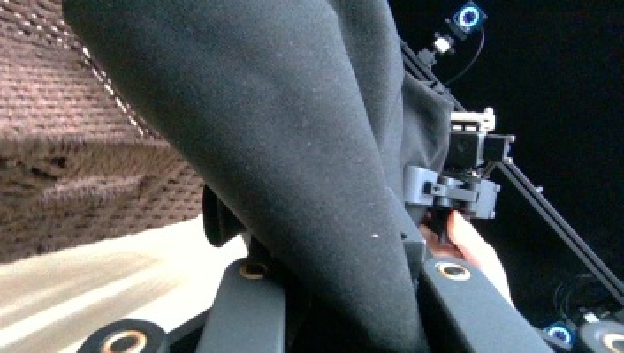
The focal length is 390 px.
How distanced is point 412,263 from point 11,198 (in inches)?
7.53

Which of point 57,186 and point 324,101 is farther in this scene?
point 57,186

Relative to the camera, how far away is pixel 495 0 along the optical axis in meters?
1.18

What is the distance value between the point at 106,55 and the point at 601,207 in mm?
1454

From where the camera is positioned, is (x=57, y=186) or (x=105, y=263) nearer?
(x=57, y=186)

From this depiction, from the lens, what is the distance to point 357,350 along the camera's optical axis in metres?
0.07

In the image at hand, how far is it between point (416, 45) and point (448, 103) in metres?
1.13

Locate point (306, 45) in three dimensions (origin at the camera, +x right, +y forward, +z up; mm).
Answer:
(-1, 67, 23)

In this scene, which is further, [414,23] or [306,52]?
[414,23]

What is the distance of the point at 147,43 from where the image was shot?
0.06 metres

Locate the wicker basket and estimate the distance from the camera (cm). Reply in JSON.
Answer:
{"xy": [2, 138], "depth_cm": 14.3}

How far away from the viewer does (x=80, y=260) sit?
0.919 ft

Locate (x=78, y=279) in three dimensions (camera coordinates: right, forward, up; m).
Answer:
(-0.170, 0.269, -0.075)

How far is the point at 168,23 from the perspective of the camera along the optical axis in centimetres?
6.0

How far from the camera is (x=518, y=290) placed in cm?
130.9

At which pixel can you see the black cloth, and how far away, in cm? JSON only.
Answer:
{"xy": [294, 149], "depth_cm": 6.6}

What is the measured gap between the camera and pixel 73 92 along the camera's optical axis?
1.308 feet

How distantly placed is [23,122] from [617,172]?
1.43m

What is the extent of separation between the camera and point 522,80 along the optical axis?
1.20 m
